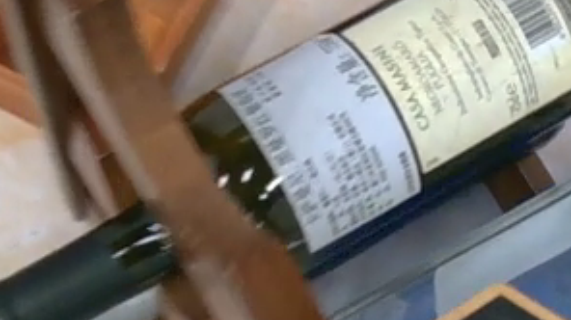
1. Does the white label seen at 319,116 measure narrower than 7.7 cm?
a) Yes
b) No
a)
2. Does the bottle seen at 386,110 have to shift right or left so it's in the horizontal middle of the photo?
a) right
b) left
b)
